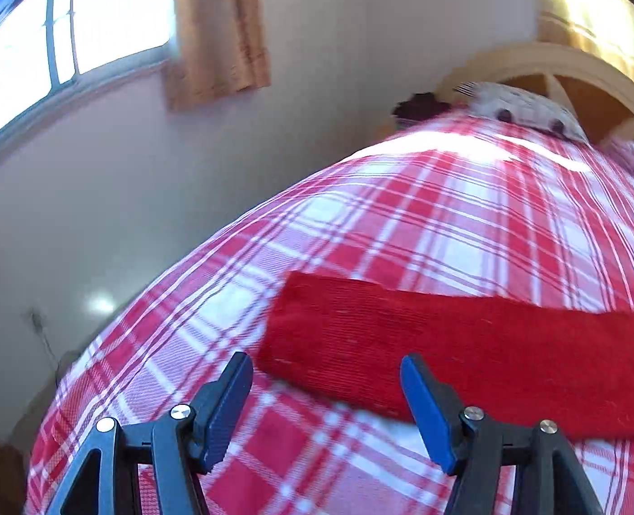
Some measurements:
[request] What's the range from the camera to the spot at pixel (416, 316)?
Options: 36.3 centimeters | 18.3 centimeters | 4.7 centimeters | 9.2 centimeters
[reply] 18.3 centimeters
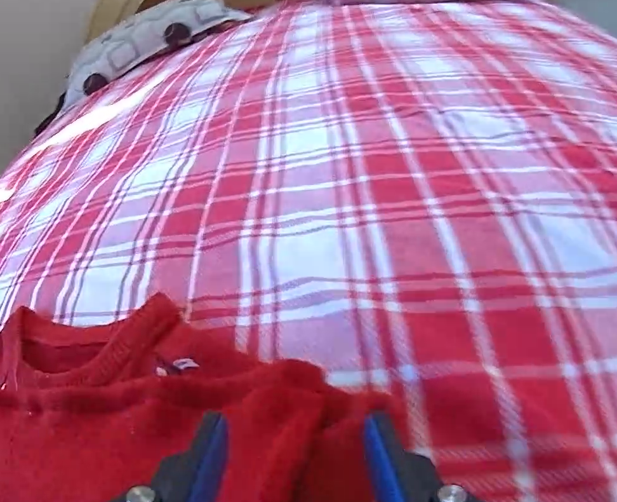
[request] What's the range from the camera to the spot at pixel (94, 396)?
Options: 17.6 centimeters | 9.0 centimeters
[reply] 17.6 centimeters
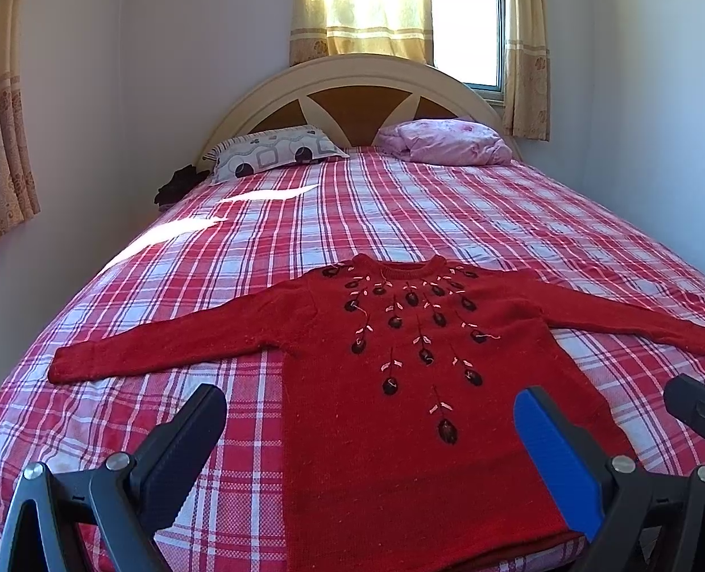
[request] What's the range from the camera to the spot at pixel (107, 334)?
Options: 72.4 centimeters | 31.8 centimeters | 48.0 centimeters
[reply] 48.0 centimeters
